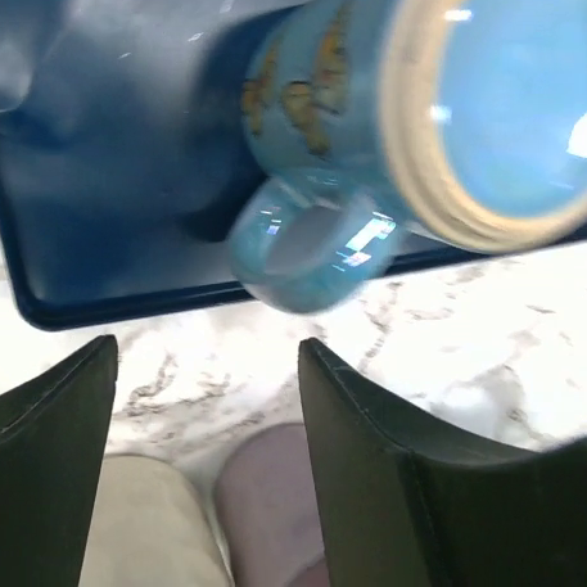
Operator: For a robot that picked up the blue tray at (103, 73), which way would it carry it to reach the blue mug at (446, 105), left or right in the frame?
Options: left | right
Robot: right
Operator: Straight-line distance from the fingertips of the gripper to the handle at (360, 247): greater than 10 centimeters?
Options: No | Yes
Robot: No
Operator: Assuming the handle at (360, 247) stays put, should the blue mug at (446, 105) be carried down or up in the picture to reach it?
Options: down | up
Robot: down
